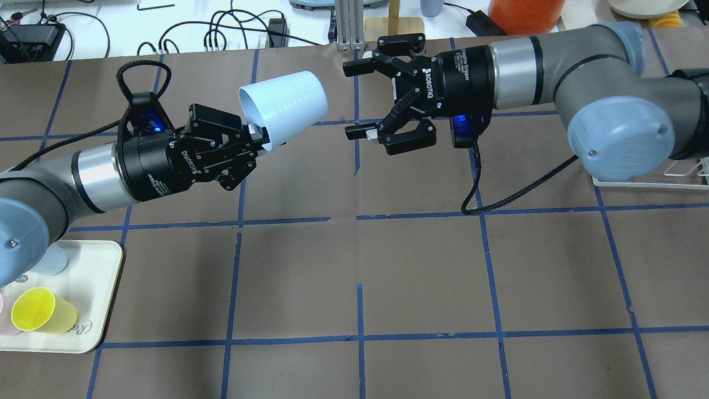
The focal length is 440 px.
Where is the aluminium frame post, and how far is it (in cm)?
(349, 14), 97.4 cm
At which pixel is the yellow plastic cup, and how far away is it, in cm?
(39, 309), 80.7 cm
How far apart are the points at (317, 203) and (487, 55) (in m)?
0.498
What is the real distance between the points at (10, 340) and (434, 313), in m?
0.786
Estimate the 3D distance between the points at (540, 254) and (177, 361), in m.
0.701
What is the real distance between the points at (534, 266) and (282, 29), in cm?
90.4
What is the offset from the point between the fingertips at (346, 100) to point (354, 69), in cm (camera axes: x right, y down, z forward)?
1.1, -4.3, 1.1
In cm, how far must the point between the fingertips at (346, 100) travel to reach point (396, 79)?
6.6
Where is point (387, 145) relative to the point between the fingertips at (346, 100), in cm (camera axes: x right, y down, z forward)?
4.8, 6.2, -3.9
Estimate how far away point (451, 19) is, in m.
1.207
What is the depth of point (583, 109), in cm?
40.4
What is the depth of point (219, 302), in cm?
82.9
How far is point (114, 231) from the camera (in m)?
0.902
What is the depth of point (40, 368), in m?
0.794
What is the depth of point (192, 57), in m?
1.091
